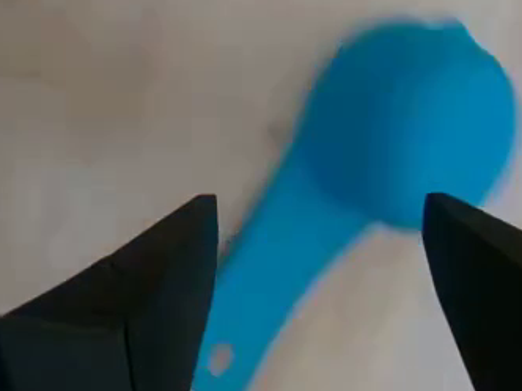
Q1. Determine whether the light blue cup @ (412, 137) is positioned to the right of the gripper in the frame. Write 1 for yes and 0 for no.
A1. 1

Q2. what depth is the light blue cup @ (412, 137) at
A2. 13.8 centimeters

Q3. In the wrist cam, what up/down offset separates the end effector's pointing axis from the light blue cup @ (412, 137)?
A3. Up by 0.5 centimeters

